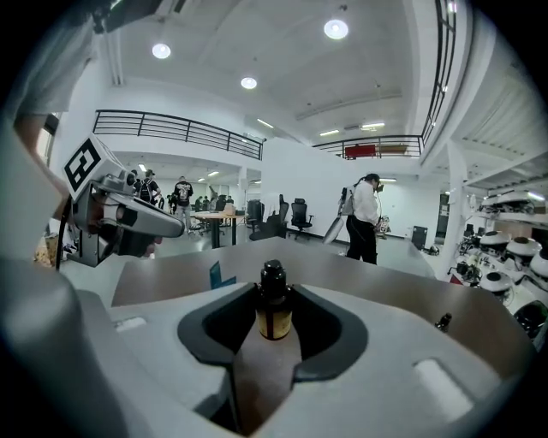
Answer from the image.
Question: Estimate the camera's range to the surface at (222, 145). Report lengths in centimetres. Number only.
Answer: 405.7

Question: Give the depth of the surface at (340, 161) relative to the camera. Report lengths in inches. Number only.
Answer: 122.6

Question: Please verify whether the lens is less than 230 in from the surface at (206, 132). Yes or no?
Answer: yes

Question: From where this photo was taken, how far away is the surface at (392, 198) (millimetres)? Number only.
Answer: 3974

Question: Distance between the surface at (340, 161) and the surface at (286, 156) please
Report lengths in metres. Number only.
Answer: 1.864

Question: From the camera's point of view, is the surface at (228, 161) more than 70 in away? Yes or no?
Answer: yes

